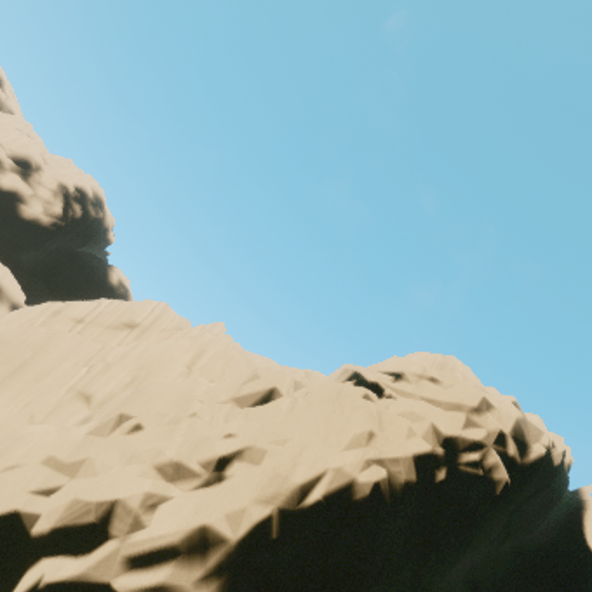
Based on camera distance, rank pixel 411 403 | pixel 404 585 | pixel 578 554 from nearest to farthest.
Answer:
pixel 404 585 < pixel 411 403 < pixel 578 554

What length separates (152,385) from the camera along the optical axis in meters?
18.7

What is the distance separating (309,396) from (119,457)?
567 cm

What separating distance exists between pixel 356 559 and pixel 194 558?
149 inches

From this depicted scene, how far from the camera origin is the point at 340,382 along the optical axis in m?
18.2

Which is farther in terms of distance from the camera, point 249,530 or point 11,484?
point 11,484

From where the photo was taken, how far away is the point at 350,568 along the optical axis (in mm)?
13622

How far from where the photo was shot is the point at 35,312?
121 ft

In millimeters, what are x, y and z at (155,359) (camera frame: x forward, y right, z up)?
(27125, -6408, -2925)

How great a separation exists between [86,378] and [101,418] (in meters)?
10.0

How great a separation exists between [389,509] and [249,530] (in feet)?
11.3

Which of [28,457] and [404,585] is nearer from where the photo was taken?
[404,585]

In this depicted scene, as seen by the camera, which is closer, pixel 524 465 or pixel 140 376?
pixel 524 465

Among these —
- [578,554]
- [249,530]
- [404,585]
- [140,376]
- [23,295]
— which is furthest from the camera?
[23,295]

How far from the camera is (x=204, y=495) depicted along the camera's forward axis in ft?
47.3

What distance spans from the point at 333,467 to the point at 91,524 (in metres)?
5.89

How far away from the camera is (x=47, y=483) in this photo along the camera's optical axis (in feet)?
50.6

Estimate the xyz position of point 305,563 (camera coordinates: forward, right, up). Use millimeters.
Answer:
(13603, 309, -6268)

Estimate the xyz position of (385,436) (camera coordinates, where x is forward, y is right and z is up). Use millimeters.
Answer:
(15500, 2552, -3852)

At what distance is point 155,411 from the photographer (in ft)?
55.6

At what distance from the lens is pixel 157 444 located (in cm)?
1555

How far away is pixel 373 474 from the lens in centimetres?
1391

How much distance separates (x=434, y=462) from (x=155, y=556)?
7854 millimetres
